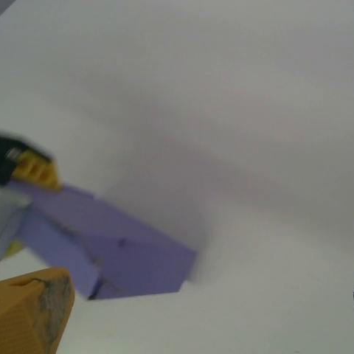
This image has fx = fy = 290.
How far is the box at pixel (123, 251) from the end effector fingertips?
I estimate 0.104 metres.
